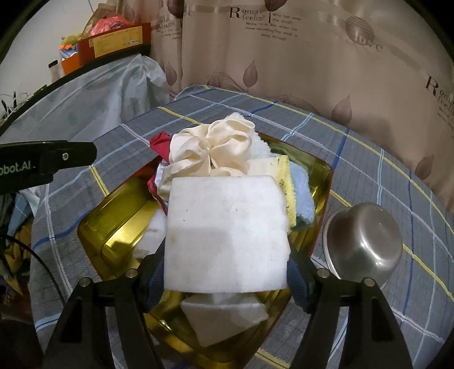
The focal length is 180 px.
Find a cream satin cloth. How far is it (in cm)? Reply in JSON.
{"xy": [215, 149], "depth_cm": 12.3}
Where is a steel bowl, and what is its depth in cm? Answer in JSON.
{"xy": [361, 236], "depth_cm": 13.4}
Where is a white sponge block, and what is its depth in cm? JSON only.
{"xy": [220, 317], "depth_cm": 9.7}
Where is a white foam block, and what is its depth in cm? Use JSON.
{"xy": [226, 240], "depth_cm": 9.3}
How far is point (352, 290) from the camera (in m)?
0.058
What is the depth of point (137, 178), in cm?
16.6
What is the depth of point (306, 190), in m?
0.154
